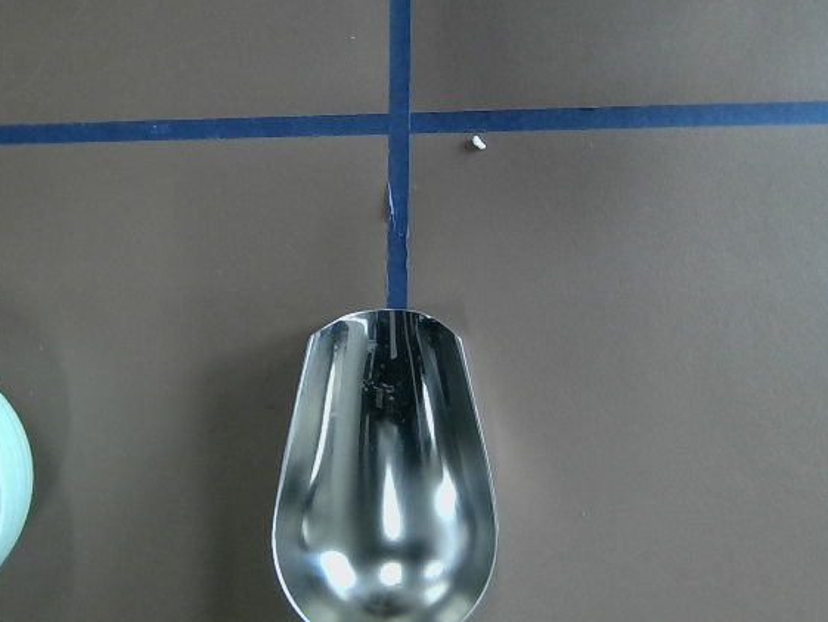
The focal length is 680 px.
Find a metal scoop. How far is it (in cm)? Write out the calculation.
Location: (384, 532)
Edges: (279, 486), (493, 501)
Size in pixels = sqrt((493 - 279)^2 + (501 - 486)^2) = 215 px
Real size ≈ 9.5 cm
Depth = focal length * real size / size in pixels = 680 * 9.5 / 215 = 30.0 cm
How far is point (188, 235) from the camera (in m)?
0.343
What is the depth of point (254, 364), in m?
0.341
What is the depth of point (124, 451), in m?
0.350
